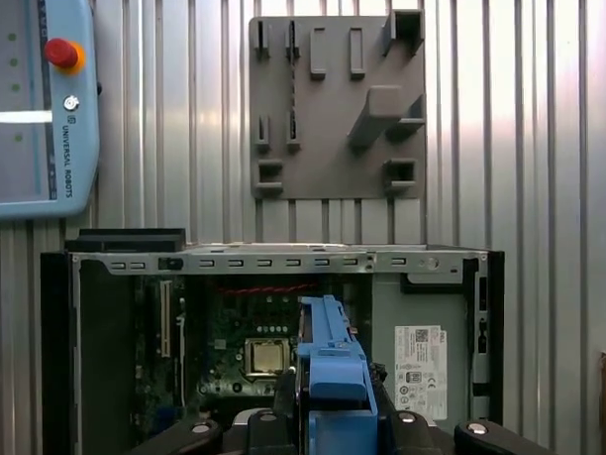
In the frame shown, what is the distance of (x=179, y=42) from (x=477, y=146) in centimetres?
38.1

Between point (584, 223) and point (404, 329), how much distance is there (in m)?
0.320

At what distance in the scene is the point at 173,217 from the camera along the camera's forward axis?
468 mm

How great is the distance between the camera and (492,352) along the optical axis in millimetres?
304

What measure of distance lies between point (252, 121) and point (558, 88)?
14.78 inches

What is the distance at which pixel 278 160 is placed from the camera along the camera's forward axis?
42.9cm

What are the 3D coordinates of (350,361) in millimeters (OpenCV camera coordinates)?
(16, 47, 136)

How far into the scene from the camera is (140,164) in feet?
1.542

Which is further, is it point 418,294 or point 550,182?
point 550,182

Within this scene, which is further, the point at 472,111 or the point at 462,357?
the point at 472,111

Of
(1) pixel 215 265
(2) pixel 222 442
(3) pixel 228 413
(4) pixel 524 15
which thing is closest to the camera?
(2) pixel 222 442

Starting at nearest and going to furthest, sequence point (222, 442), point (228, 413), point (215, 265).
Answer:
point (222, 442), point (215, 265), point (228, 413)

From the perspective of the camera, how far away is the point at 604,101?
1.568ft

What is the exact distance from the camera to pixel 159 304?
0.450 metres

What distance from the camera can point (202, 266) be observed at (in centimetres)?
30.0

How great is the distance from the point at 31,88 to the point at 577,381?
0.729 meters

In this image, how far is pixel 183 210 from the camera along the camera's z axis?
0.469 m

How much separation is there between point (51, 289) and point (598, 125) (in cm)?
60.9

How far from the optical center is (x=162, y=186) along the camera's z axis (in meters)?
0.469

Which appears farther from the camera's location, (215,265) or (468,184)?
(468,184)

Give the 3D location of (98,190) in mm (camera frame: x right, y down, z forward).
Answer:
(-245, -44, 469)

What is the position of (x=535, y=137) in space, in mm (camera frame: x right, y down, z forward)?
(284, -110, 477)

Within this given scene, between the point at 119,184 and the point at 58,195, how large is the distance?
0.212 feet
